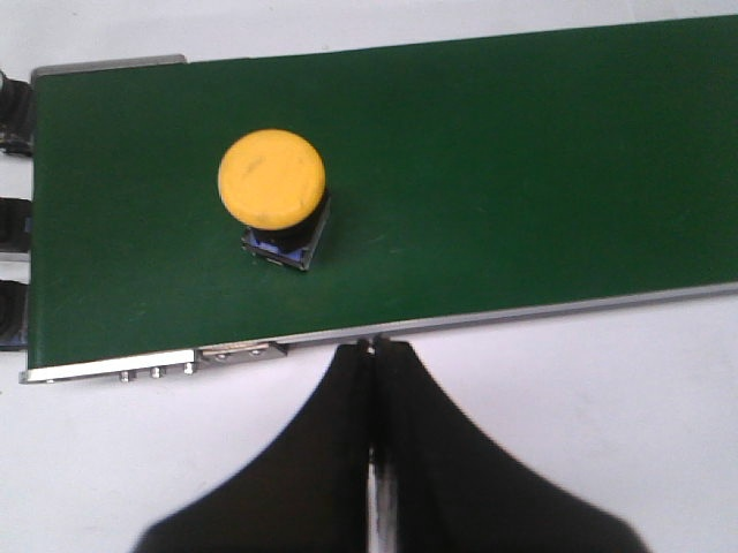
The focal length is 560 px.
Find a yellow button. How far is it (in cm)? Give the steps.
Location: (272, 173)
Opposite edges: (218, 179), (324, 179)
Size in the image = 324 - 218 = 106 px
Real size: about 4.1 cm
Depth = focal length * real size / size in the image = 560 * 4.1 / 106 = 21.7 cm
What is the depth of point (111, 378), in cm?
32.4
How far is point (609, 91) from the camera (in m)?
0.301
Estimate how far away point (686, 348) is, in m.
0.340
